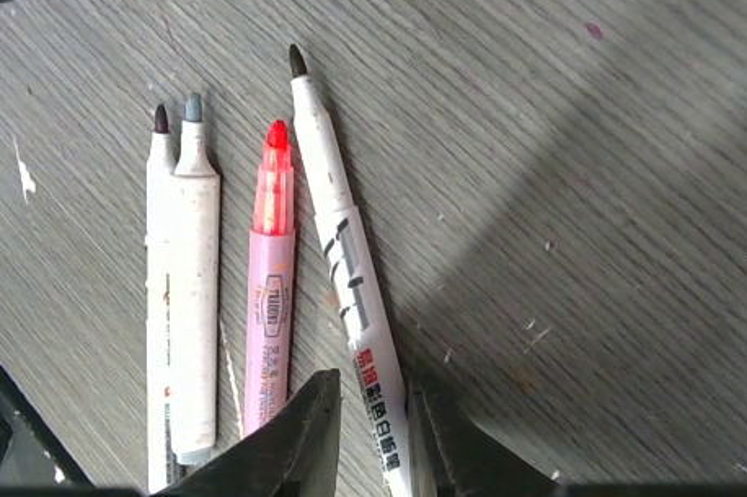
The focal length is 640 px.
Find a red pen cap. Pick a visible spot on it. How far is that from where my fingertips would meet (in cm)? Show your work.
Where the fingertips would meet: at (373, 387), depth ≈ 14.9 cm
Red pen cap: at (273, 206), depth ≈ 14.9 cm
Ahead = object depth − fingertip depth = 14.9 − 14.9 = 0.0 cm
Right of the fingertips ≈ -2.3 cm
Down from the fingertips ≈ -4.2 cm
Total distance = √(ahead² + right² + down²) = √(0.0² + (-2.3)² + (-4.2)²) = 4.8 cm
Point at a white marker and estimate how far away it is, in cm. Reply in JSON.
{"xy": [343, 237], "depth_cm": 14.3}
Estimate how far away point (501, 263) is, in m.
0.130
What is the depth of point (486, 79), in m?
0.120
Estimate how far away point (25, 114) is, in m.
0.207
